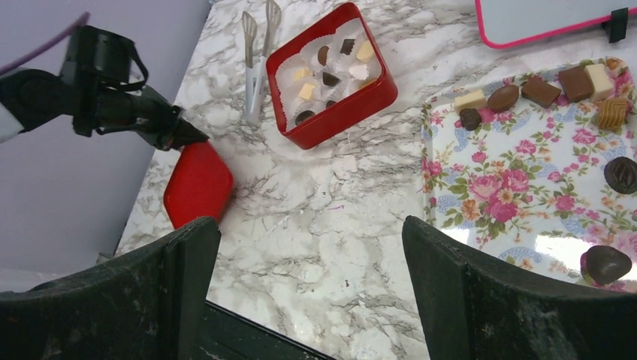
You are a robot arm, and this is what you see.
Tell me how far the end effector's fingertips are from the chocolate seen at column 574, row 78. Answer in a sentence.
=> The distance from the fingertips to the chocolate seen at column 574, row 78 is 37.2 centimetres.
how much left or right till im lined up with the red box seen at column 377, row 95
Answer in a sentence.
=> To be in line with the red box seen at column 377, row 95, the fingertips should slide 8.6 centimetres right.
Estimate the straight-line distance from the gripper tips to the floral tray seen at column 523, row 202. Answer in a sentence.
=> Measured at the fingertips, my distance to the floral tray is 30.4 centimetres.
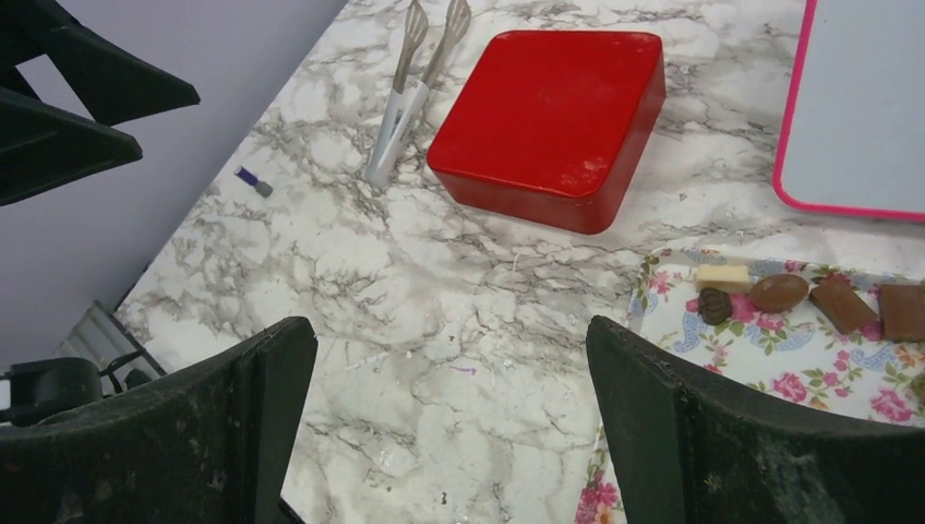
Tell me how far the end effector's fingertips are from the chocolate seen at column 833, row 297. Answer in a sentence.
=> The distance from the fingertips to the chocolate seen at column 833, row 297 is 31.1 centimetres.
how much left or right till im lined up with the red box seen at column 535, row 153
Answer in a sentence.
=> To be in line with the red box, the fingertips should slide 6.7 centimetres right.
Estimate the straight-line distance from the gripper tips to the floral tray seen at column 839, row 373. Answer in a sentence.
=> Measured at the fingertips, my distance to the floral tray is 30.9 centimetres.
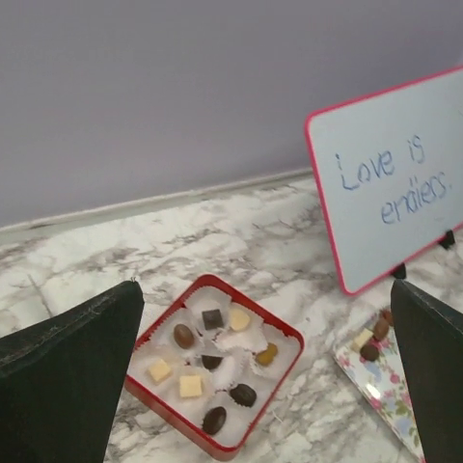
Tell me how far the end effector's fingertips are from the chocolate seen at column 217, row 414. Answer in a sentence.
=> The distance from the fingertips to the chocolate seen at column 217, row 414 is 44.0 centimetres.
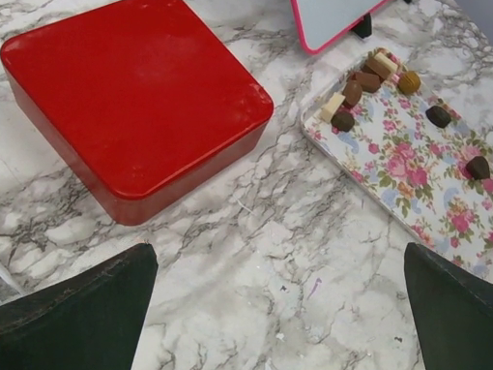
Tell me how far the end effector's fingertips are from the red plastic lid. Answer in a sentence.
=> The distance from the fingertips to the red plastic lid is 29.8 centimetres.
